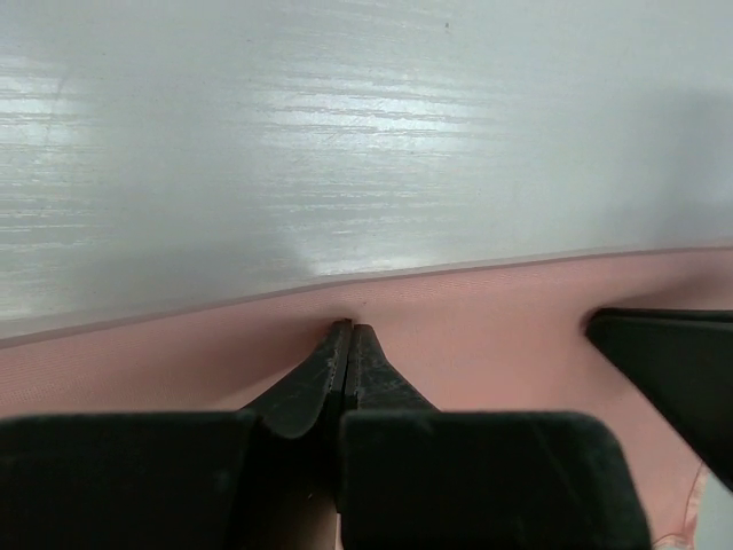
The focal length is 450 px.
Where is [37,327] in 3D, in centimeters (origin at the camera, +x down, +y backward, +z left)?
(1.1, -10.7, 8.0)

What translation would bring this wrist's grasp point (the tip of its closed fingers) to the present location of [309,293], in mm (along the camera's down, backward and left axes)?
(-12, 14, 12)

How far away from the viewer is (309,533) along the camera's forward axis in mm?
68

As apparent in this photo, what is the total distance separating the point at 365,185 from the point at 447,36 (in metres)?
0.05

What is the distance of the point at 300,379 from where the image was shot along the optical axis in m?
0.09

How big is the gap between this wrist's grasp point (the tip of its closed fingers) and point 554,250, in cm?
8.7

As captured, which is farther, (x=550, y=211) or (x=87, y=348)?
(x=550, y=211)

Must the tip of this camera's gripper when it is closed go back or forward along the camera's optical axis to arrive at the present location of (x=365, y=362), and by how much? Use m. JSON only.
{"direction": "back", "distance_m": 0.045}

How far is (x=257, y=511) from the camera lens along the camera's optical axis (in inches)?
1.61

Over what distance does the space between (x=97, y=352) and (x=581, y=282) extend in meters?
0.17

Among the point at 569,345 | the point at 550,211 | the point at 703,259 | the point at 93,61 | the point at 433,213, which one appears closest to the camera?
the point at 93,61

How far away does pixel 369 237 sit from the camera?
5.45 inches

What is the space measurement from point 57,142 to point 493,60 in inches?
4.63

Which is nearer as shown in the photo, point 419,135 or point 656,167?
point 419,135

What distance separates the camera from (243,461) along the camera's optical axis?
0.04 meters

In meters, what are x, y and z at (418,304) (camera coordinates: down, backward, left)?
(0.008, -0.152, -0.017)

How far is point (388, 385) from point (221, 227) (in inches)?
2.46

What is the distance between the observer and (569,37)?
142mm

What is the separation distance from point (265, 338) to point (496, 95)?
10.3cm

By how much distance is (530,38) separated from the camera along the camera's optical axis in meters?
0.14

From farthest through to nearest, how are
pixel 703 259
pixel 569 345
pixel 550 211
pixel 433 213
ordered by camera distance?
pixel 703 259 > pixel 569 345 > pixel 550 211 > pixel 433 213

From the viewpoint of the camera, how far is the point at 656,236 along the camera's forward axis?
0.20 meters

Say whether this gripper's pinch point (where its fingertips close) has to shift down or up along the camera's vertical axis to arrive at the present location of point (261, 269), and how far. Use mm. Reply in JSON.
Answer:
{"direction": "up", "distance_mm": 20}

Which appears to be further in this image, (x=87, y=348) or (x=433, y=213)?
(x=433, y=213)

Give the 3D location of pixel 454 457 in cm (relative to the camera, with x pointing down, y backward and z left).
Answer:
(1.3, -3.2, -0.6)

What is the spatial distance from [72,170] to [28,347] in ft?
0.15

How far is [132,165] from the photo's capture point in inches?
4.13
